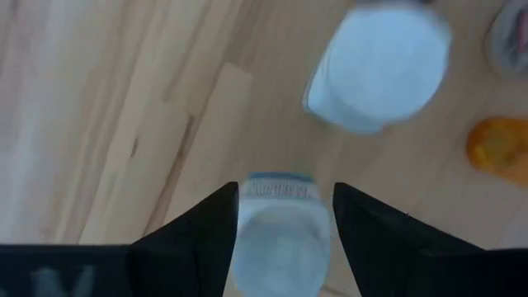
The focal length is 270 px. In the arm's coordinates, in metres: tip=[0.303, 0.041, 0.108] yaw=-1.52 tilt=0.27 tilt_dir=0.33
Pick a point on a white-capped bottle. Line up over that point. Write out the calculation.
White-capped bottle: pixel (280, 247)
Spot straight below the gripper: (289, 169)
Error right in the image ≈ -0.004 m
Error up in the image ≈ -0.021 m
Image right, in the arm's axes = (cos(yaw), sin(yaw)) = (cos(-1.52), sin(-1.52)) = (0.051, -0.999)
Image up, in the arm's axes = (-sin(yaw), cos(yaw)) = (0.999, 0.051)
Move = error right · image right + error up · image up = -0.004 · (0.051, -0.999) + (-0.021) · (0.999, 0.051) = (-0.021, 0.003) m
Goal = tip + move = (0.303, 0.041) + (-0.021, 0.003) = (0.282, 0.044) m
Length of the move = √((-0.021)² + 0.003²) = 0.021 m
Lined up before the move (within 0.02 m)? 0.021 ≥ 0.02, so no
